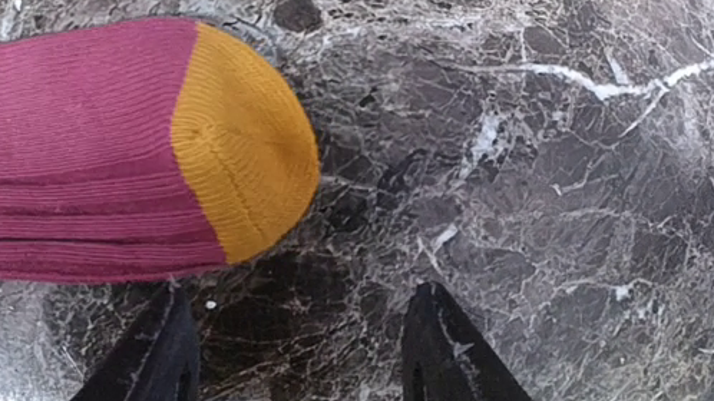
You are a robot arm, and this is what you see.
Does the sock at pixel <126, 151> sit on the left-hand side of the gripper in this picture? yep
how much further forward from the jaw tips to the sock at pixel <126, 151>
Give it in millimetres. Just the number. 52
